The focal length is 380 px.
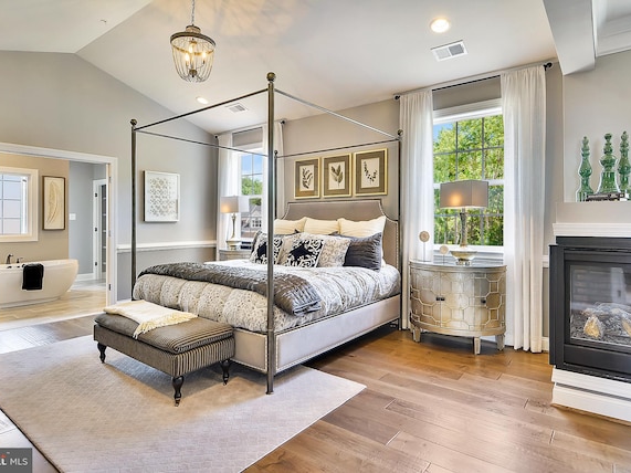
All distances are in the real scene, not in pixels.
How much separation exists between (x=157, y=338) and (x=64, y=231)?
6041 millimetres

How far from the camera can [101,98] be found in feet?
16.9

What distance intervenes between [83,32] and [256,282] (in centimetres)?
364

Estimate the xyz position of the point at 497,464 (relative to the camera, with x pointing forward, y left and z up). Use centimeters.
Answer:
(193, -92, -115)

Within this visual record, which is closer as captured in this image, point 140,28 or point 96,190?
point 140,28

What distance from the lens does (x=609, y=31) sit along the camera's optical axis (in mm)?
2935

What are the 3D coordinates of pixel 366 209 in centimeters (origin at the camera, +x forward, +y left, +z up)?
(481, -64, 34)

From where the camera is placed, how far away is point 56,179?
715 centimetres

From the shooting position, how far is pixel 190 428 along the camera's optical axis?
222 cm

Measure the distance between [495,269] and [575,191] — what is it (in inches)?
36.0

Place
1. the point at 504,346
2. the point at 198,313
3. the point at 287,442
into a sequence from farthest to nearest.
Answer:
the point at 504,346, the point at 198,313, the point at 287,442

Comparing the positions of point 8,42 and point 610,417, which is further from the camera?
point 8,42

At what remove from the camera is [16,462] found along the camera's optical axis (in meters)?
1.90

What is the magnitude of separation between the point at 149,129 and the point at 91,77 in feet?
3.26

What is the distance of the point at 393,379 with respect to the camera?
2999 millimetres

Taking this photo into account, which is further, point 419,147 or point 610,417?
point 419,147

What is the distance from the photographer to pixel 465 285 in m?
3.62

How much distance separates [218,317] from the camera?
2990 millimetres

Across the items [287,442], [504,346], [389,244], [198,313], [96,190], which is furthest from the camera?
[96,190]

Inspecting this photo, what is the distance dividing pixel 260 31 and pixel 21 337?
13.4 feet

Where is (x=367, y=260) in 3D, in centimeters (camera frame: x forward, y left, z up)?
(408, -56, -25)

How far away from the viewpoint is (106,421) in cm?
228

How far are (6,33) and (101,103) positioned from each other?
4.51ft
